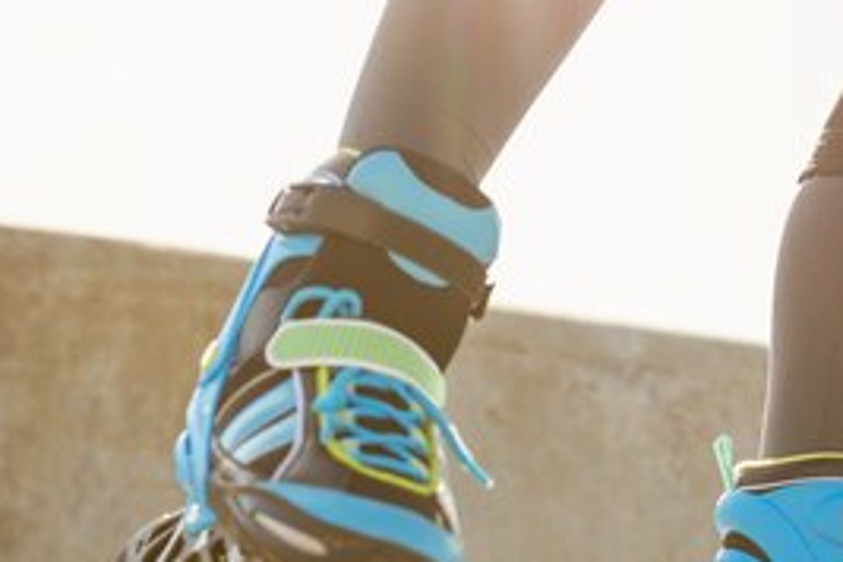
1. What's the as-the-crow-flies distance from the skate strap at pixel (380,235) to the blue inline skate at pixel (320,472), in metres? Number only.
0.15
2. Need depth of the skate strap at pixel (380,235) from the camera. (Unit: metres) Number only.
1.25
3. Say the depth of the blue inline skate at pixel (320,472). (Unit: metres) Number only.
1.17
